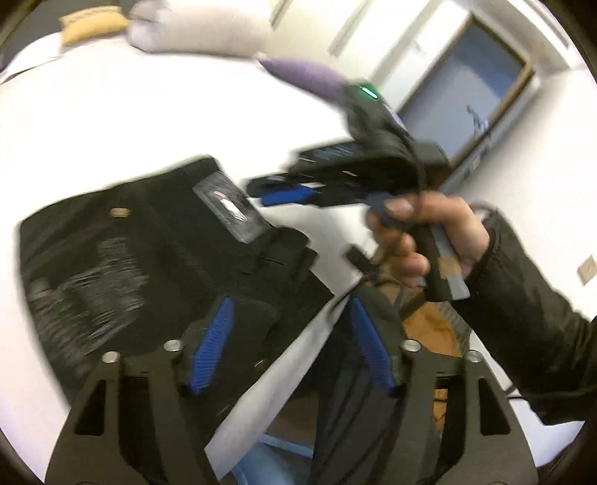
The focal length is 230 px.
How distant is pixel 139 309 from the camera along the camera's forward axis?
5.31 inches

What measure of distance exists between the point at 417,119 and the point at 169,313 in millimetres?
2614

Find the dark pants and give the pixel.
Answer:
[123, 261]

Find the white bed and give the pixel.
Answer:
[149, 123]

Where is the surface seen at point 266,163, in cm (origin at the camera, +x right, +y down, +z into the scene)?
(-3.8, -11.6, 31.7)

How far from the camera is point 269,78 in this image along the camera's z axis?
0.684m

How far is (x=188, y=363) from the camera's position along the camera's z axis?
0.068 m

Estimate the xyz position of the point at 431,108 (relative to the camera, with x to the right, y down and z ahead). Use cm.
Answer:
(141.2, -138.5, 175.3)

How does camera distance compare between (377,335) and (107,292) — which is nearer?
(377,335)

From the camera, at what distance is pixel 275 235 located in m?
0.234

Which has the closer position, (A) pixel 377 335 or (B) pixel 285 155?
(A) pixel 377 335

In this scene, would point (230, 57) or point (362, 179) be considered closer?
point (362, 179)

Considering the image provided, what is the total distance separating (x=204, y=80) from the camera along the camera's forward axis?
1.506 feet

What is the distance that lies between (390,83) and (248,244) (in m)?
2.353

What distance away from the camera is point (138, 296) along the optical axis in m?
0.140

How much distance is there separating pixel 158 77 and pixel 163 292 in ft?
1.811

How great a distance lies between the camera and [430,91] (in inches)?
64.74

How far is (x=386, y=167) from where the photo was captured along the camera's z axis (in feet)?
0.477

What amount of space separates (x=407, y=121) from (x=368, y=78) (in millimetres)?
601
